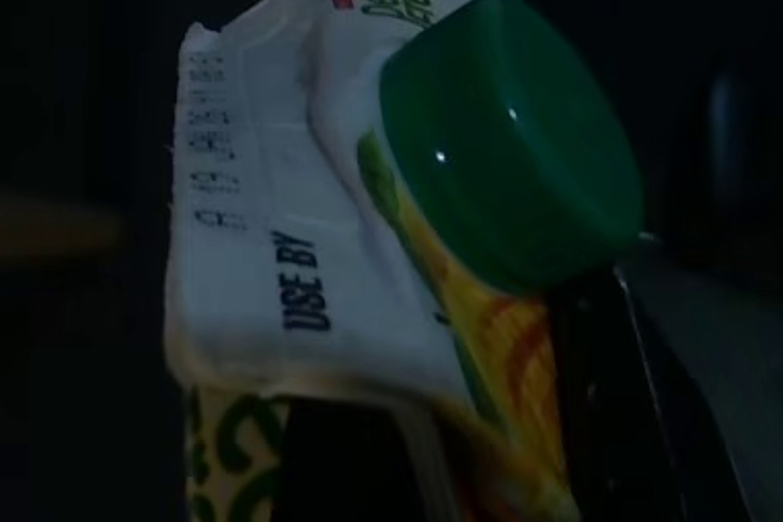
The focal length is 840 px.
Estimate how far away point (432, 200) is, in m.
0.072
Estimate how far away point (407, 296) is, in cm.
6.7
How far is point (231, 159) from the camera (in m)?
0.074
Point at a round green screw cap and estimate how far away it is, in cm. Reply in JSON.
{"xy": [510, 136], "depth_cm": 6.8}
